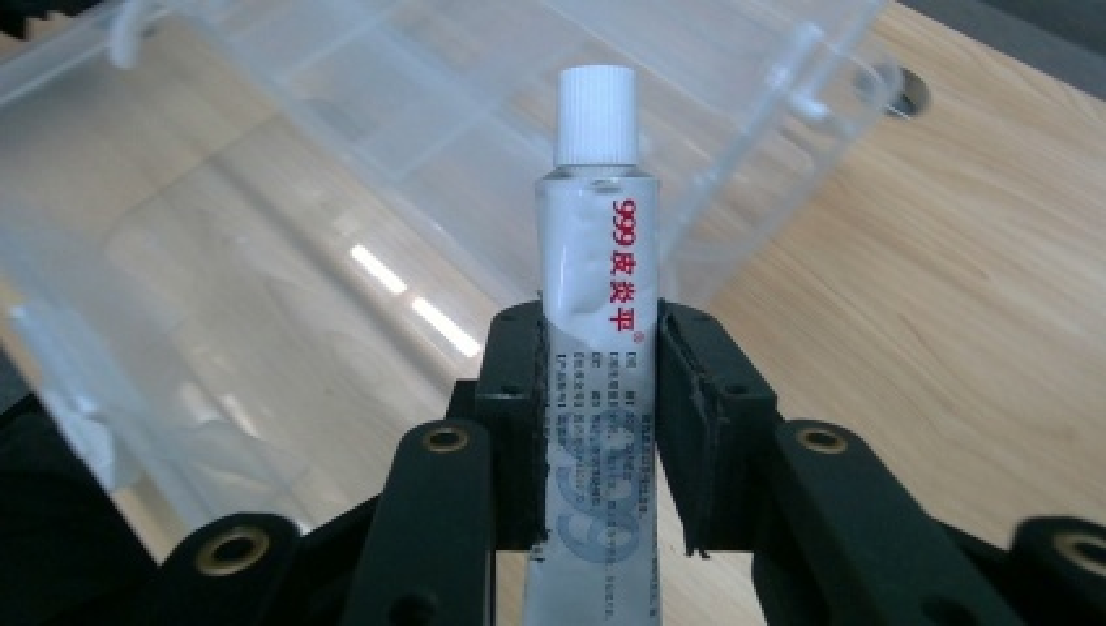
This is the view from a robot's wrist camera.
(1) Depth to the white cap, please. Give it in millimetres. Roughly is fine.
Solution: Close to 91 mm.
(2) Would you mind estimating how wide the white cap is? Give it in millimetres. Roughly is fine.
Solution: Looks like 12 mm.
